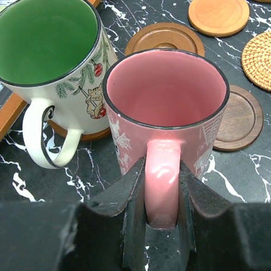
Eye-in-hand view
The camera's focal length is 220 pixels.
Q1. how much further forward from the fingertips to the green mug @ (42, 39)
Measure in centimetres.
A1. 14.6 centimetres

Q2. How close are the fingertips to the pink mug @ (166, 90), distance-wise, in centimetres?
A2. 7.1 centimetres

Q3. how far ahead along the gripper direction is the brown coaster @ (84, 134)
Measure in centimetres.
A3. 8.9 centimetres

Q4. What's the sideways correction so the jaws line up with the green mug @ (42, 39), in centimetres?
A4. left 12.9 centimetres

